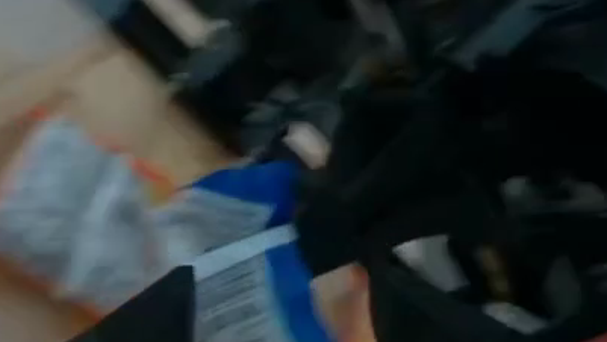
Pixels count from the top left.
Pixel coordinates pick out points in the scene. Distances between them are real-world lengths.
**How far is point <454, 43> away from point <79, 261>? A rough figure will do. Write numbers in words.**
twenty-one centimetres

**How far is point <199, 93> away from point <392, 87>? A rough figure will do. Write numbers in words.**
thirty-five centimetres

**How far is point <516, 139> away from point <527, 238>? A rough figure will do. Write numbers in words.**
four centimetres

